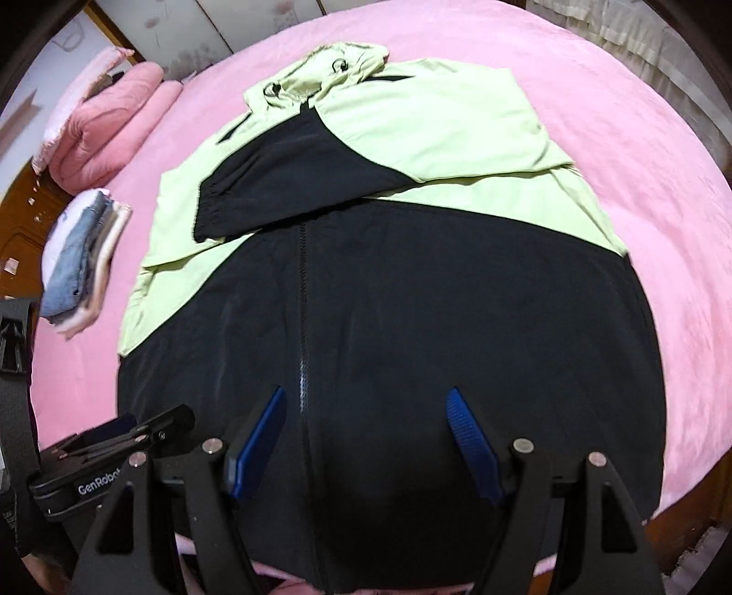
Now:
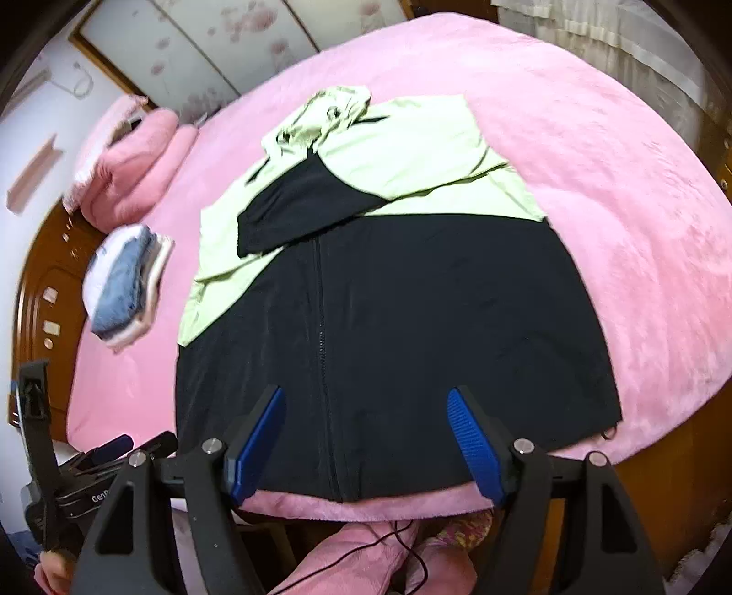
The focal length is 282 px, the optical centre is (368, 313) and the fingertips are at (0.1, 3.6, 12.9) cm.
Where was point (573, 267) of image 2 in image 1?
[652, 326]
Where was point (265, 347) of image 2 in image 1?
[221, 373]
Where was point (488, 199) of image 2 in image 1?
[556, 208]
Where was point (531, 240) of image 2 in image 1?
[603, 278]
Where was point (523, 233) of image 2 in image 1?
[595, 266]
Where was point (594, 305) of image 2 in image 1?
[664, 376]
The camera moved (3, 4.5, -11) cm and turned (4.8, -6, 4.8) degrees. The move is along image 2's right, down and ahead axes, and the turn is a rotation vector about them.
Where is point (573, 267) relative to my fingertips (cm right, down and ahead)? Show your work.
Same point in image 1: (652, 326)
Lens distortion: too large to triangulate
Estimated depth: about 22.1 cm
Right of the camera: about 20.2 cm
Down from the camera: about -4.6 cm
Offset = (right, down, depth) - fingertips = (20.2, -4.6, 22.1) - (0.1, 3.6, 12.9) = (20.1, -8.2, 9.2) cm
Would the fingertips close on that exact spot? no
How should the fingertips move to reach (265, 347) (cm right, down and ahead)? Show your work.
Same point in image 1: (221, 373)
Lens distortion: too large to triangulate
Estimated depth: about 32.8 cm
Right of the camera: about -12.7 cm
Down from the camera: about 4.1 cm
Offset = (right, down, depth) - fingertips = (-12.7, 4.1, 32.8) - (0.1, 3.6, 12.9) = (-12.8, 0.5, 19.9) cm
Would the fingertips close on that exact spot? no
